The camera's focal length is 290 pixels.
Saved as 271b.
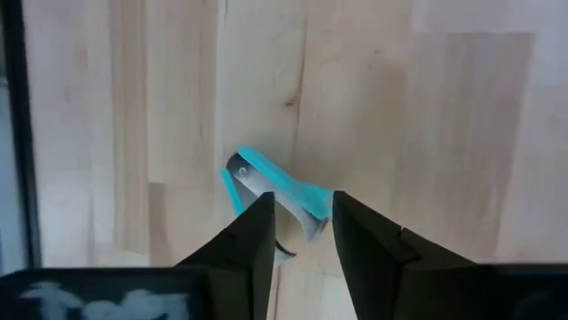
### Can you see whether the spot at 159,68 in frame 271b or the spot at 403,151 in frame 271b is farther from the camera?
I think the spot at 159,68 in frame 271b.

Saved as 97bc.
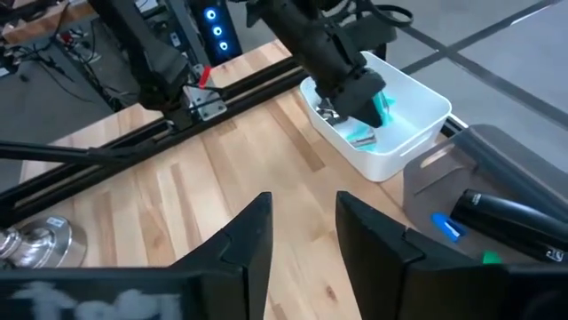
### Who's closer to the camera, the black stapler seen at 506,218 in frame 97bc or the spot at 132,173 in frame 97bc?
the black stapler seen at 506,218 in frame 97bc

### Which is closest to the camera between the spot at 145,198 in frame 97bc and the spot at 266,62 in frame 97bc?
That's the spot at 145,198 in frame 97bc.

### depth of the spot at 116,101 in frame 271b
Looks like 17.2 centimetres.

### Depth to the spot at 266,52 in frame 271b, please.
It's roughly 14.0 centimetres from the lens.

